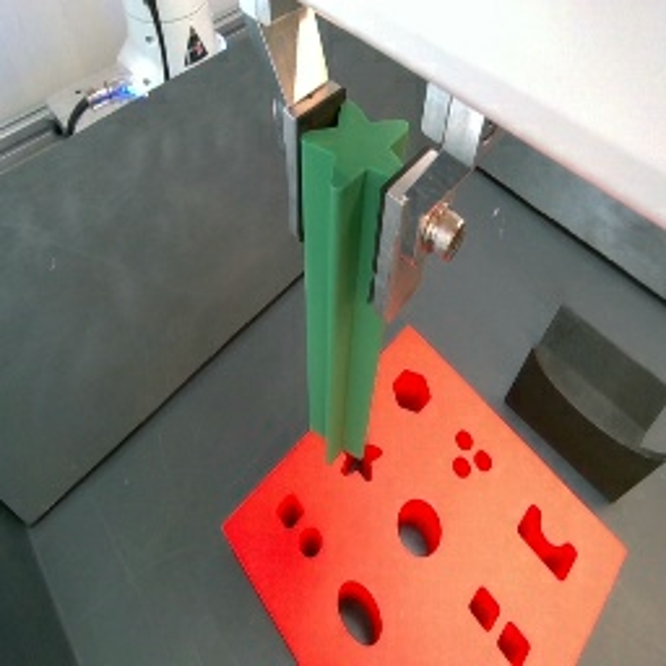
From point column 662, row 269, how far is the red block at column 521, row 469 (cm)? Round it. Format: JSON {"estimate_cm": 31}
